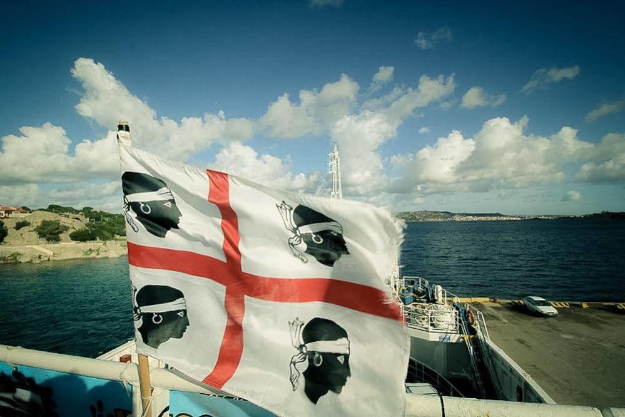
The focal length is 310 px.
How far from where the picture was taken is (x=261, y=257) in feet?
9.47

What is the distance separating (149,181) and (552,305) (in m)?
29.3

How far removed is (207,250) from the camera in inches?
118

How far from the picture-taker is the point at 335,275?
274 centimetres

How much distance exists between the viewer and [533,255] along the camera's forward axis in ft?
243

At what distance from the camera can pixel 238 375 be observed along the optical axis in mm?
2764

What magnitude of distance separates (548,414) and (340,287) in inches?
69.0

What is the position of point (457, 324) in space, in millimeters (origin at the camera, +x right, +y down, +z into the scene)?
(7955, 6353, 16875)

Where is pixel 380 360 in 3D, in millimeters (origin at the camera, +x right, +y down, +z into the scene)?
(562, 1250, 2525)

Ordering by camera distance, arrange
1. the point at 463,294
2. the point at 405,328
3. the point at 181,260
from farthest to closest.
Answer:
the point at 463,294 > the point at 181,260 > the point at 405,328

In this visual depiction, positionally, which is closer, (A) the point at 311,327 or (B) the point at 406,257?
(A) the point at 311,327

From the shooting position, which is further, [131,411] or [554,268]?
[554,268]

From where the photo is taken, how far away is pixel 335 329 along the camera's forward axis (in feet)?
8.93

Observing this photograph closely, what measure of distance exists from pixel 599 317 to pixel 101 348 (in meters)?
37.2

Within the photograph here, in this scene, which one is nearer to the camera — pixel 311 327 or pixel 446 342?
pixel 311 327

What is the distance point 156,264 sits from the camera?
2.97 m

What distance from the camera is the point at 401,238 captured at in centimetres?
263

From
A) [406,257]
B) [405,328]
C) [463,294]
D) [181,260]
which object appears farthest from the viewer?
[406,257]

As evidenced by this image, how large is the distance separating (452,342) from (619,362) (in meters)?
7.17

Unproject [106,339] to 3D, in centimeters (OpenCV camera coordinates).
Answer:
(-1795, 1143, 2673)

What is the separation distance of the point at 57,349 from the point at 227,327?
32.2 metres

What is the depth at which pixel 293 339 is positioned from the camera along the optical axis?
2.75 m

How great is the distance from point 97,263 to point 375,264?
82487 mm
